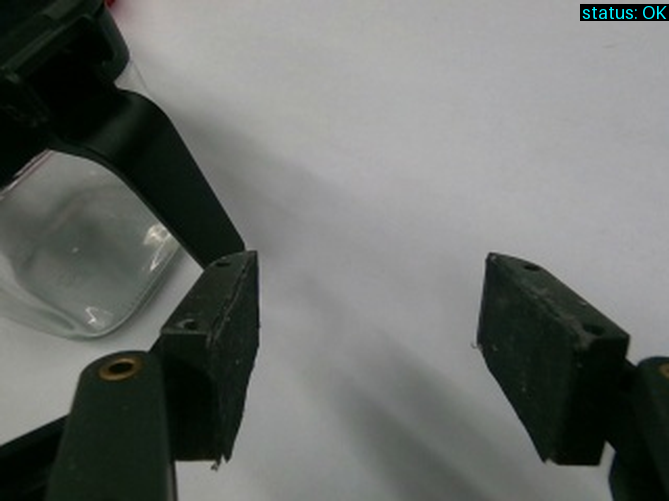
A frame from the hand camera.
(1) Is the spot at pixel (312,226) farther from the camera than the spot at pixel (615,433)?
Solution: yes
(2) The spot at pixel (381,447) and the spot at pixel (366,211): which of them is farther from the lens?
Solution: the spot at pixel (366,211)
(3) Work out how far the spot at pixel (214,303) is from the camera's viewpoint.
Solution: approx. 7.5 centimetres
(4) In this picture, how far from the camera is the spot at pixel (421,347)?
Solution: approx. 13.9 centimetres
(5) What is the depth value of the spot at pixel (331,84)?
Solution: approx. 22.1 centimetres
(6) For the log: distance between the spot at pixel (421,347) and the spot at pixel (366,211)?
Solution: approx. 5.7 centimetres
